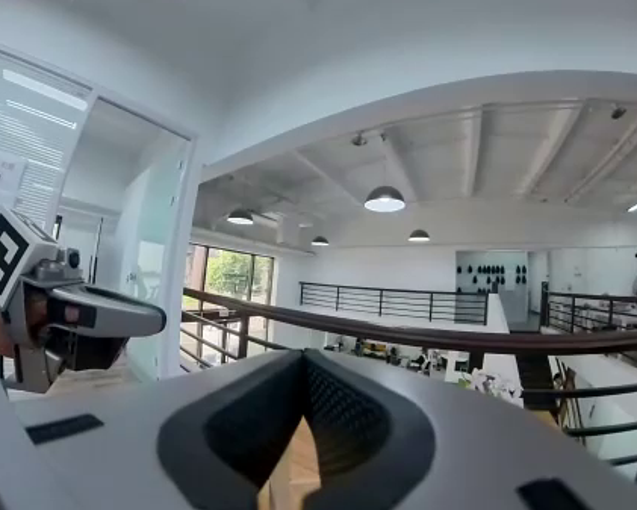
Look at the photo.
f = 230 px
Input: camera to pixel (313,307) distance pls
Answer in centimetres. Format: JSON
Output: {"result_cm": 835.9}
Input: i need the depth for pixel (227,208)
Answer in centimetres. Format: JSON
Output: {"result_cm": 546.2}
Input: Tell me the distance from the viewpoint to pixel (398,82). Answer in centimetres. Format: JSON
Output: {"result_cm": 103.4}
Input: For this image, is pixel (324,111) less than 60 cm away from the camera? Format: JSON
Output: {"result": false}
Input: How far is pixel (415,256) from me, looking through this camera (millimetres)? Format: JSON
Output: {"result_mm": 6936}
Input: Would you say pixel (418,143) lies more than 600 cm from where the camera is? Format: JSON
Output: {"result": false}
